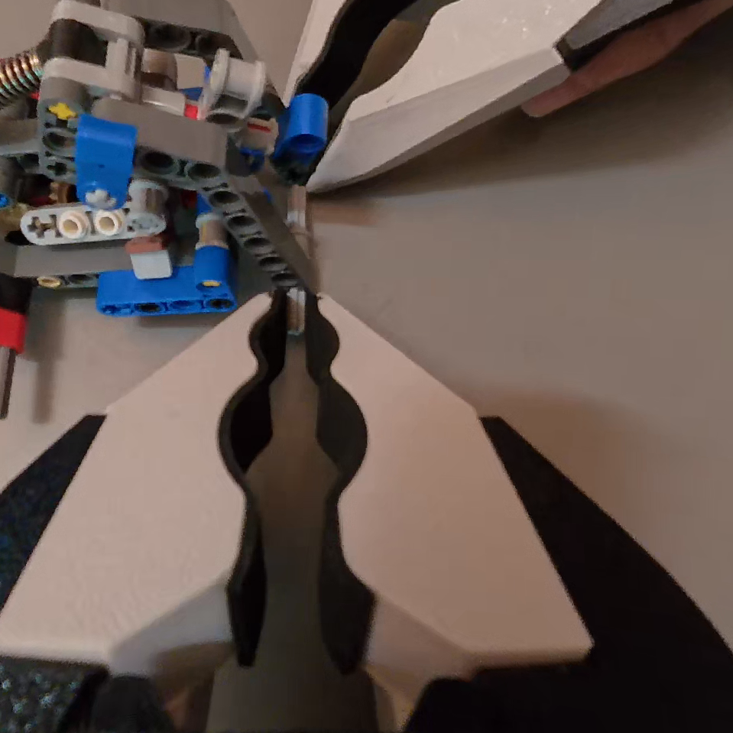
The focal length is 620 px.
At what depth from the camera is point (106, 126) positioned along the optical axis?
0.09 metres

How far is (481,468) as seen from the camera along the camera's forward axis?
9.0 centimetres

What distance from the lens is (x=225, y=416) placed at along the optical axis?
0.308 feet

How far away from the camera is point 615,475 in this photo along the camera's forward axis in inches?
6.15

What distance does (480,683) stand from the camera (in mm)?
64

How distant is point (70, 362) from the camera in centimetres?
14.1

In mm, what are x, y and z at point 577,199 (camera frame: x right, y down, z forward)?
(54, -45, 173)

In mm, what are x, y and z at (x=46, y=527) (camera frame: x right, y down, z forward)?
(-41, 20, 73)

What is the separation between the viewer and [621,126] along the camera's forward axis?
7.11 inches

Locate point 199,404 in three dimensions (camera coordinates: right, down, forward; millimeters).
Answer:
(-28, 6, 96)

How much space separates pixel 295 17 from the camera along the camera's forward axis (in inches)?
6.82

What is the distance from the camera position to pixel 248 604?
2.84 inches
